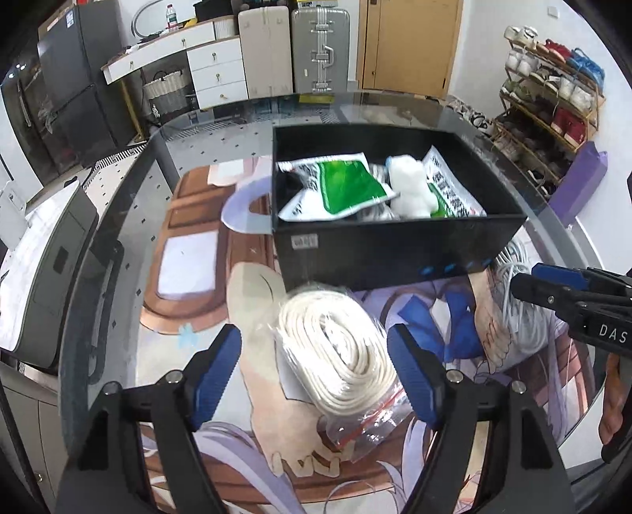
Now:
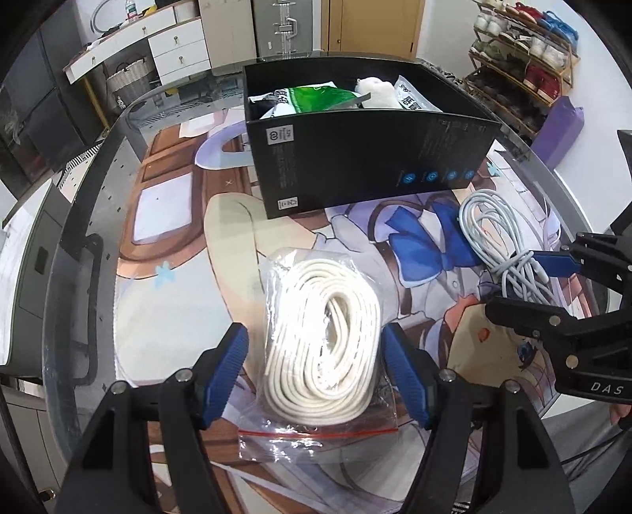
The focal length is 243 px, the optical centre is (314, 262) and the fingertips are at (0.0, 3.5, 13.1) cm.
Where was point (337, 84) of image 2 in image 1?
[368, 156]
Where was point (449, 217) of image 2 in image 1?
[460, 306]
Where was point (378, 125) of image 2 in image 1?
[401, 235]
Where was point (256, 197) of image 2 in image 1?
[278, 273]
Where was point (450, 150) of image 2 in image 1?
[471, 243]
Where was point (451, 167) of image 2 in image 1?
[470, 257]
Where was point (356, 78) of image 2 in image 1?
[387, 154]
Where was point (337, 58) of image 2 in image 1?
[370, 124]
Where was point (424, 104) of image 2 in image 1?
[452, 182]
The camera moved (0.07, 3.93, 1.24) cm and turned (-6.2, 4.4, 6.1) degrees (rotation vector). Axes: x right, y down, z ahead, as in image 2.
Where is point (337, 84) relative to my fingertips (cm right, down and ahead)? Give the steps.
Same point in image 1: (368, 156)
Lens distortion: too large to triangulate
Depth by eye ≈ 18.0 cm
Right of the camera ≈ 2.1 cm
Down from the camera ≈ -16.5 cm
From the fingertips = (right, down, depth) - fingertips = (2.1, -16.5, 18.0) - (0.0, 3.5, 13.1) = (2.1, -20.0, 4.9) cm
Between the fingers? no
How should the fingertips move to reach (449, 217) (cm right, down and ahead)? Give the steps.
Same point in image 1: (460, 306)
Lens distortion: too large to triangulate
Depth by eye ≈ 16.5 cm
Right of the camera ≈ 10.4 cm
Down from the camera ≈ -3.5 cm
From the fingertips = (right, down, depth) - fingertips = (10.4, -3.5, 16.5) - (0.0, 3.5, 13.1) = (10.4, -7.0, 3.4) cm
Between the fingers? no
